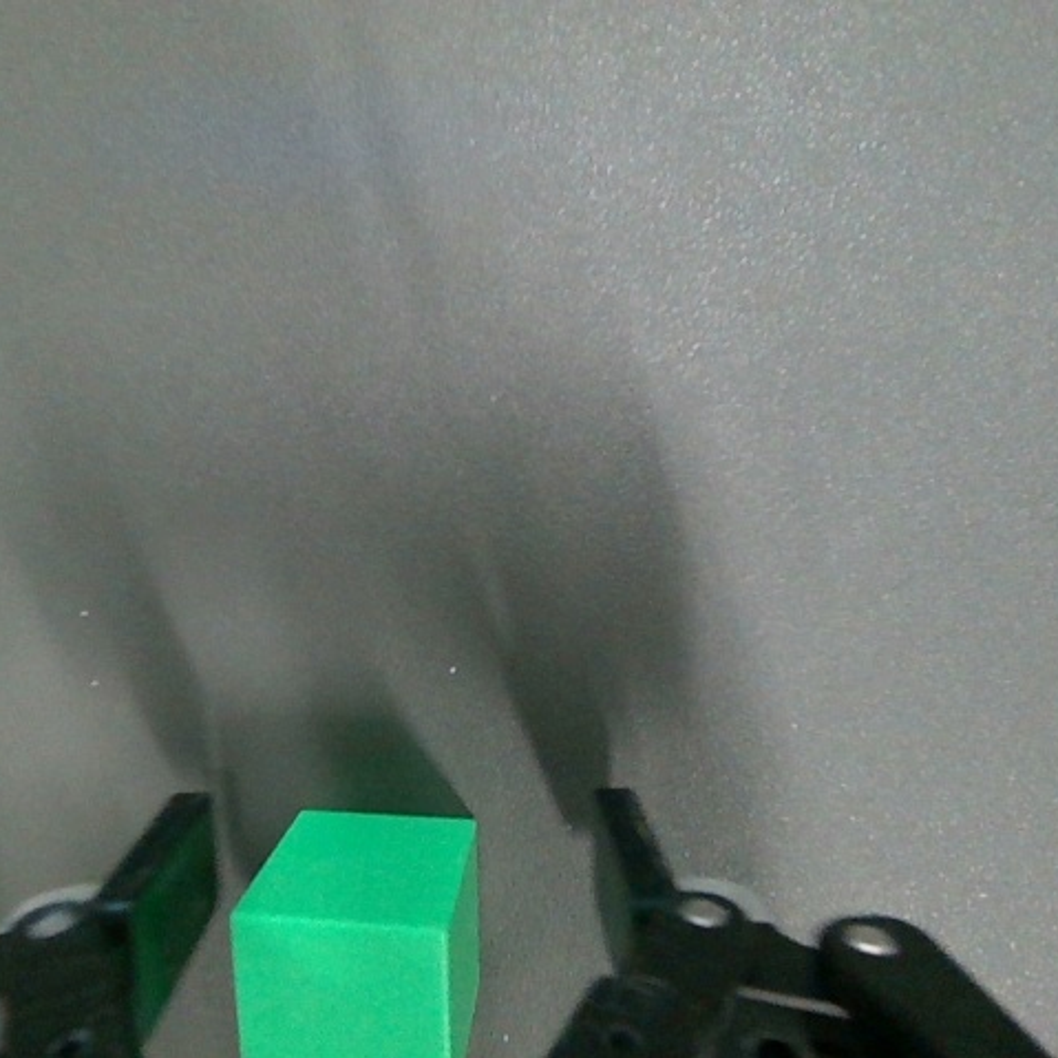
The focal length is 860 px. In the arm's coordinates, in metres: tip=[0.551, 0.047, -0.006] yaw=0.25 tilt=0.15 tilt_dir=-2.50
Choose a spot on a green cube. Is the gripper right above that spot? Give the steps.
Green cube: at (354, 946)
Going straight down, the gripper lands at: (405, 863)
Error right in the picture ≈ 0.000 m
Error up in the picture ≈ 0.006 m, after correcting for the viewing angle (in raw pixels, the point is below the landing spot)
Picture right, in the arm's axes = (cos(yaw), sin(yaw)) = (cos(0.25), sin(0.25)) = (0.969, 0.247)
Picture up, in the arm's axes = (-sin(yaw), cos(yaw)) = (-0.247, 0.969)
Move = error right × picture right + error up × picture up = 0.000 × (0.969, 0.247) + 0.006 × (-0.247, 0.969) = (-0.001, 0.006) m
Target = tip + move = (0.551, 0.047) + (-0.001, 0.006) = (0.550, 0.053) m
Distance to move = √((-0.001)² + 0.006²) = 0.006 m
Lined up (within 0.02 m)? 0.006 < 0.02, so yes
